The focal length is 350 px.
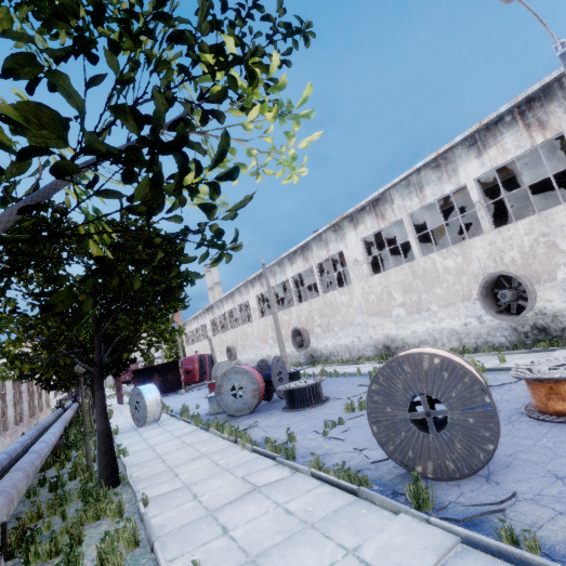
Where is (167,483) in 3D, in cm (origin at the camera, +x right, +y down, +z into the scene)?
(-289, 496, 891)

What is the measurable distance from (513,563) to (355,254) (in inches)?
814

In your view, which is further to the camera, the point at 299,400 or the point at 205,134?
the point at 299,400

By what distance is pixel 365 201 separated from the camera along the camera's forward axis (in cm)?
2177

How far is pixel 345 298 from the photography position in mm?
25303

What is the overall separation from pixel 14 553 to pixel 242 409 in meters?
9.22

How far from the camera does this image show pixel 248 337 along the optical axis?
136ft

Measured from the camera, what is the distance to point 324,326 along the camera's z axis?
28061 mm

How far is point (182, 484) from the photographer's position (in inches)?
339

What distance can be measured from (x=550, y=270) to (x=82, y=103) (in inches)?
676

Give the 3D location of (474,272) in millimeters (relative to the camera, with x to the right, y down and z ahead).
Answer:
(9237, -568, 16823)

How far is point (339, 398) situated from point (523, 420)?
24.1ft

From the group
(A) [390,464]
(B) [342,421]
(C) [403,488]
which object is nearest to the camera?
(C) [403,488]

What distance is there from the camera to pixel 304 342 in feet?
97.3

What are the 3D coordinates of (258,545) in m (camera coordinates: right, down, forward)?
(-0.37, 3.85, 5.33)

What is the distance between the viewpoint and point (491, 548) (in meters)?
4.07

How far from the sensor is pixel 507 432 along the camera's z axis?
7299 mm

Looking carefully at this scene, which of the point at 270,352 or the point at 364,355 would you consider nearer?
the point at 364,355

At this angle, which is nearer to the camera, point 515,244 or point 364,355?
point 515,244

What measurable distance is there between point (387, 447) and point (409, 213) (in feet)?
52.4

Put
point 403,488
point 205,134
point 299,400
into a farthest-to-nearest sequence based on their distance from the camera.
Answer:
1. point 299,400
2. point 403,488
3. point 205,134

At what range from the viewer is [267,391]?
17.7 meters

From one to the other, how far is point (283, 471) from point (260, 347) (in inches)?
1232
